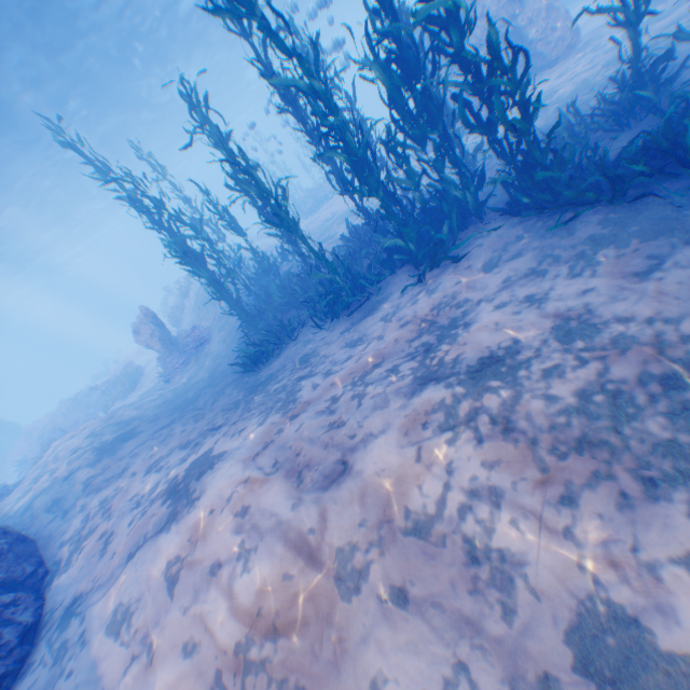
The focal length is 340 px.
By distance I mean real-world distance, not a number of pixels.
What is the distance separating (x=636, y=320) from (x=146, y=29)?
25653mm

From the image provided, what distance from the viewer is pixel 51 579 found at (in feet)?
19.7

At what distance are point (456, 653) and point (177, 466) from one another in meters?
5.09

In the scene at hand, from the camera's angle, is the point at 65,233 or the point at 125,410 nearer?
the point at 125,410

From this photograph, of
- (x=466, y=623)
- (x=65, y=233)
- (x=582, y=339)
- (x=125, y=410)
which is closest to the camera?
(x=466, y=623)

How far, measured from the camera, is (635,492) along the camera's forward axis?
282 centimetres

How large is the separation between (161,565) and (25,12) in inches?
753

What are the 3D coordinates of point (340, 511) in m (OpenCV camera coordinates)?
(-0.05, 1.76, 3.64)

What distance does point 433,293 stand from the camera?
265 inches

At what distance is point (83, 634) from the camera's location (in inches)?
169

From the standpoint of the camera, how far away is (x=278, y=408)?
5.92m

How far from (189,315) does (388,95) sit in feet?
60.5

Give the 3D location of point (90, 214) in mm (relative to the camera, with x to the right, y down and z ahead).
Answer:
(-27553, -14155, 37281)

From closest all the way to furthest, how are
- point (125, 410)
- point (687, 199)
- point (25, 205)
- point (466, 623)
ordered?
point (466, 623)
point (687, 199)
point (125, 410)
point (25, 205)

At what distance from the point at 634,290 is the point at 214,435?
22.1ft

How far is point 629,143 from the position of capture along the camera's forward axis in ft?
18.2

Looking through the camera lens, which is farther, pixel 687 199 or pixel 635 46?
pixel 635 46

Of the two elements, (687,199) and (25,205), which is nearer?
(687,199)

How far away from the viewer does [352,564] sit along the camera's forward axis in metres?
3.31

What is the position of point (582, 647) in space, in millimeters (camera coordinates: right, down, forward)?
(1740, 2214, 2525)

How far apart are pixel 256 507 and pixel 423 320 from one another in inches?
159

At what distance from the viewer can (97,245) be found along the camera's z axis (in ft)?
173

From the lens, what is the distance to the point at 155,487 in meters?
5.94
